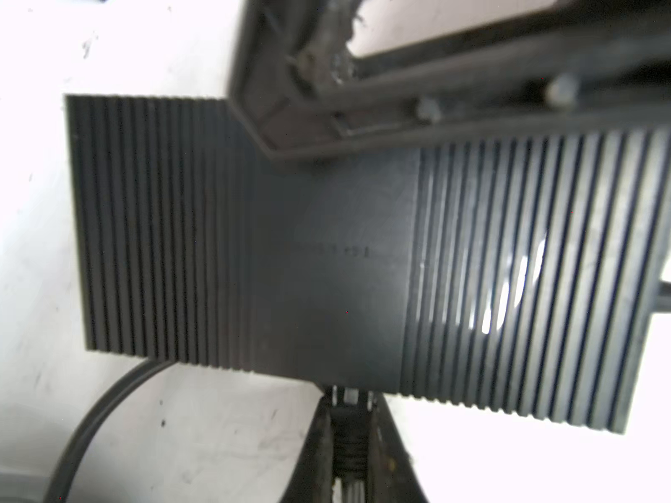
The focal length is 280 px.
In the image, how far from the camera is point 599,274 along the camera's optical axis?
5.6 cm

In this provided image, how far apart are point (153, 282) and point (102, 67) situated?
104 millimetres

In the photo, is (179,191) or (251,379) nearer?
(179,191)

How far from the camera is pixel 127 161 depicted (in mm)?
74

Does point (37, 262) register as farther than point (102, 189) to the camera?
Yes

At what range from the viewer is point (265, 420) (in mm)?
103

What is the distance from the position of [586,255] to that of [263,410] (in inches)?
4.13

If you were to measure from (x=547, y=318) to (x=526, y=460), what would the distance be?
5.7 cm

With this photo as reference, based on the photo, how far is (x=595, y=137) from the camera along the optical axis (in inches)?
2.12

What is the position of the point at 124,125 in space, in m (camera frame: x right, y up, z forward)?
(-0.053, 0.030, 0.073)

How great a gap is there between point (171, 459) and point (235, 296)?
0.269 feet

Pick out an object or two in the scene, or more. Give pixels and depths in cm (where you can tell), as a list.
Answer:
- switch (332, 261)
- plug (348, 431): 8.0 cm

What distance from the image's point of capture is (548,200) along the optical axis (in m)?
0.057

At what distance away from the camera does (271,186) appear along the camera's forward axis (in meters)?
0.067

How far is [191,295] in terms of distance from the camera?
73 millimetres

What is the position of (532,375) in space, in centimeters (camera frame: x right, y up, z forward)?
(4.3, -2.5, 5.9)

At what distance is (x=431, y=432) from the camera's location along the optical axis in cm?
9.2

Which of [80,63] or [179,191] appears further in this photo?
[80,63]
